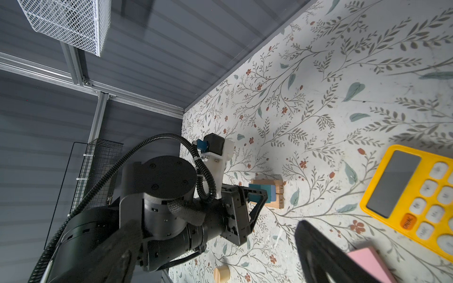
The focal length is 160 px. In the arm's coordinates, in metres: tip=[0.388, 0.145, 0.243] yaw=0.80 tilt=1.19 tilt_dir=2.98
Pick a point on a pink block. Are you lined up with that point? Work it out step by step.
Pink block: at (365, 256)
Going straight down, the gripper lands at: (355, 216)
Offset right in the picture ≈ 0.003 m
Offset up in the picture ≈ -0.042 m
Picture right, in the arm's axes = (cos(yaw), sin(yaw)) = (cos(0.80), sin(0.80)) = (0.697, 0.717)
Picture up, in the arm's axes = (-sin(yaw), cos(yaw)) = (-0.717, 0.697)
Move = offset right × picture right + offset up × picture up = 0.003 × (0.697, 0.717) + (-0.042) × (-0.717, 0.697) = (0.032, -0.027) m
Goal = tip + move = (0.388, 0.145) + (0.032, -0.027) = (0.420, 0.118) m
Length of the move = √(0.032² + (-0.027)²) = 0.042 m
Lined up (within 0.02 m)? 0.042 ≥ 0.02, so no
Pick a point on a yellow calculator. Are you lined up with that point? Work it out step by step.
Yellow calculator: at (401, 188)
Going straight down, the gripper lands at: (355, 216)
Offset right in the picture ≈ 0.056 m
Offset up in the picture ≈ 0.030 m
Picture right, in the arm's axes = (cos(yaw), sin(yaw)) = (cos(0.80), sin(0.80)) = (0.697, 0.717)
Picture up, in the arm's axes = (-sin(yaw), cos(yaw)) = (-0.717, 0.697)
Move = offset right × picture right + offset up × picture up = 0.056 × (0.697, 0.717) + 0.030 × (-0.717, 0.697) = (0.018, 0.061) m
Goal = tip + move = (0.388, 0.145) + (0.018, 0.061) = (0.406, 0.206) m
Length of the move = √(0.018² + 0.061²) = 0.064 m
Lined up (within 0.02 m)? 0.064 ≥ 0.02, so no
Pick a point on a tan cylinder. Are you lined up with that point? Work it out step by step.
Tan cylinder: at (220, 270)
Going straight down, the gripper lands at: (355, 216)
Offset right in the picture ≈ -0.297 m
Offset up in the picture ≈ -0.119 m
Picture right, in the arm's axes = (cos(yaw), sin(yaw)) = (cos(0.80), sin(0.80)) = (0.697, 0.717)
Picture up, in the arm's axes = (-sin(yaw), cos(yaw)) = (-0.717, 0.697)
Move = offset right × picture right + offset up × picture up = -0.297 × (0.697, 0.717) + (-0.119) × (-0.717, 0.697) = (-0.122, -0.296) m
Goal = tip + move = (0.388, 0.145) + (-0.122, -0.296) = (0.266, -0.151) m
Length of the move = √((-0.122)² + (-0.296)²) = 0.320 m
Lined up (within 0.02 m)? 0.320 ≥ 0.02, so no
